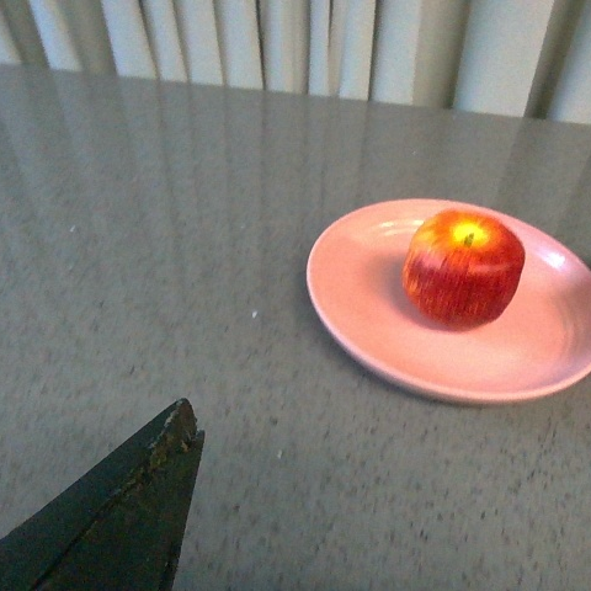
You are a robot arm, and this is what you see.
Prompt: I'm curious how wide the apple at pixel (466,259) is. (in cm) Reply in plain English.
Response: Just about 6.6 cm.

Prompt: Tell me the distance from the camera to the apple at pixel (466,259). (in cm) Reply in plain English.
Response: About 27.2 cm from the camera.

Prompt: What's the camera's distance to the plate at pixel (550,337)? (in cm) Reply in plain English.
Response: I'd estimate 31.4 cm.

